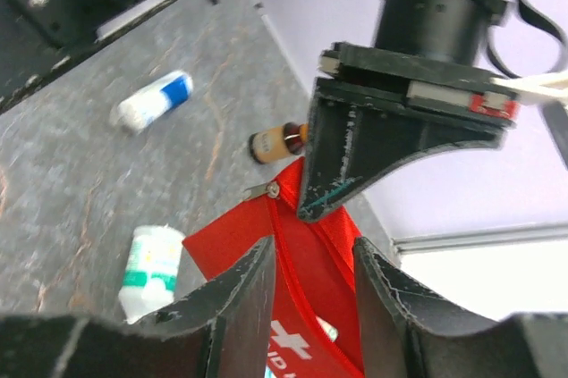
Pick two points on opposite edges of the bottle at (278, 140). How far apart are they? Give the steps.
Real size ≈ 4.0 cm
Endpoints: (275, 127), (283, 157)
Apparent size = sqrt((283 - 275)^2 + (157 - 127)^2) = 31 px
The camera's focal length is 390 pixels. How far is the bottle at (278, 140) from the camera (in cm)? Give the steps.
Distance from the camera = focal length * real size / apparent size = 390 * 4.0 / 31 = 50.3 cm
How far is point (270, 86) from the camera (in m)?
0.591
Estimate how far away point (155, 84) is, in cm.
38.1
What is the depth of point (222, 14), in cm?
52.2
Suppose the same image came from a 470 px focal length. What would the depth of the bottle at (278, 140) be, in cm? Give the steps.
Distance from the camera = focal length * real size / apparent size = 470 * 4.0 / 31 = 60.6 cm
